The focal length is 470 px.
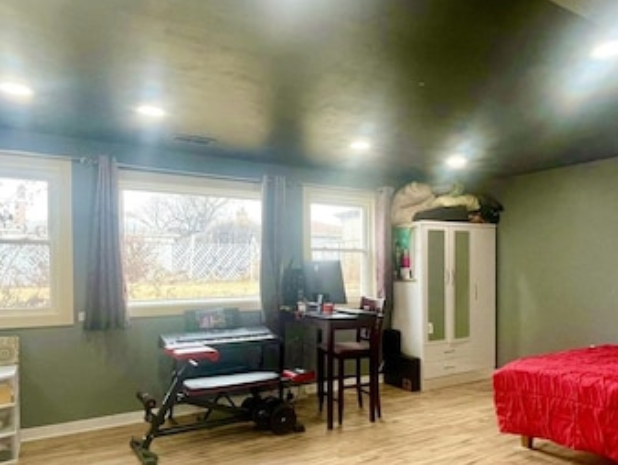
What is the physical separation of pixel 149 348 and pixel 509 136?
3599 mm

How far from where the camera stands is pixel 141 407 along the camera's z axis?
4085mm

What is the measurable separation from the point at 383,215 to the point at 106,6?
387cm

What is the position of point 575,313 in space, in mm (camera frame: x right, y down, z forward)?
(2855, 892, 4910)

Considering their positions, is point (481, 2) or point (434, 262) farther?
point (434, 262)

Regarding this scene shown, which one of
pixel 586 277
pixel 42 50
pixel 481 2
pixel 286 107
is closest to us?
pixel 481 2

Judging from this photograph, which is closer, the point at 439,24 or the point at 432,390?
the point at 439,24

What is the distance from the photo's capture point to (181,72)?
273cm

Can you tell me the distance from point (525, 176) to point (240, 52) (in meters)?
4.21

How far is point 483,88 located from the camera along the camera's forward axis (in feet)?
9.53

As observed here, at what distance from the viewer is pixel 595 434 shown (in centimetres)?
280

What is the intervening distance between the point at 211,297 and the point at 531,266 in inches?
142

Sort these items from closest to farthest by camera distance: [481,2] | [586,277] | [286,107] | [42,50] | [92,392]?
[481,2] → [42,50] → [286,107] → [92,392] → [586,277]

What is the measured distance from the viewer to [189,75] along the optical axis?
2779mm

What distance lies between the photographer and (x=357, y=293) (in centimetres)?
547

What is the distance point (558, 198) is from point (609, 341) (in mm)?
1589

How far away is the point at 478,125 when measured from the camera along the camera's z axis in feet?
12.1

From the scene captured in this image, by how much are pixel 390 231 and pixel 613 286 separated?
2334 millimetres

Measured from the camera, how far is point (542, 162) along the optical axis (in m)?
4.92

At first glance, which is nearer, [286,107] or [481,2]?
[481,2]

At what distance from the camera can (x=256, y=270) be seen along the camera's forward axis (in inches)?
189

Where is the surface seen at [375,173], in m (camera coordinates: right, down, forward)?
(0.78, -0.65, 5.51)

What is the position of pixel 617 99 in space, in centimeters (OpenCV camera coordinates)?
(198, -83, 308)
